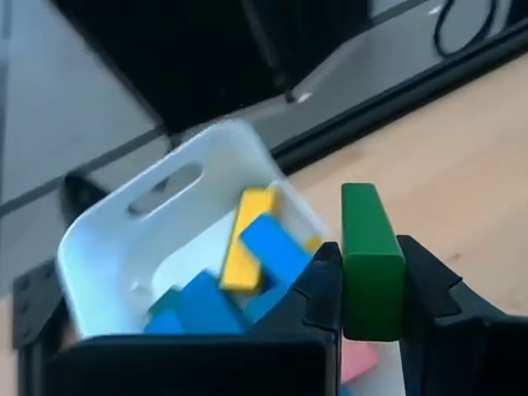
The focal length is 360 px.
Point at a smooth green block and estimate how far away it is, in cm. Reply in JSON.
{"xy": [370, 259], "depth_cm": 8.3}
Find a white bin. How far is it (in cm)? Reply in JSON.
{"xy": [141, 237], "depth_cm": 25.9}
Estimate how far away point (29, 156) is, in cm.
169.8
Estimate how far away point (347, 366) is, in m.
0.186
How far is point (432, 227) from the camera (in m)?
0.258
